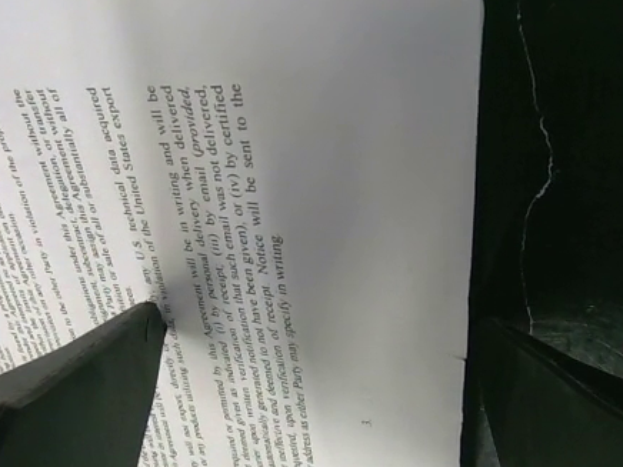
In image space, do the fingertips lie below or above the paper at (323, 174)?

below

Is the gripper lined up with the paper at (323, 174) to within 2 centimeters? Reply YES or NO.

NO

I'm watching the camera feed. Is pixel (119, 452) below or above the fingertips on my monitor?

below

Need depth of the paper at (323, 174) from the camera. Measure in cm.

13.9

